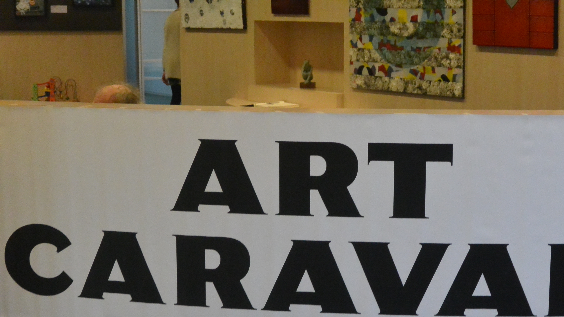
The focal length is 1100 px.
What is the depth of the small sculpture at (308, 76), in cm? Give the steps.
Opposite edges: (307, 60), (307, 88)
Real span ~ 19.0 cm
Span in the image = 88 - 60 = 28 px
Depth = focal length * real span / span in the image = 1100 * 19.0 / 28 = 746.4 cm
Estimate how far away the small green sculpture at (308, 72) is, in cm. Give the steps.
Opposite edges: (307, 60), (307, 88)
Real span ~ 19.0 cm
Span in the image = 88 - 60 = 28 px
Depth = focal length * real span / span in the image = 1100 * 19.0 / 28 = 746.4 cm
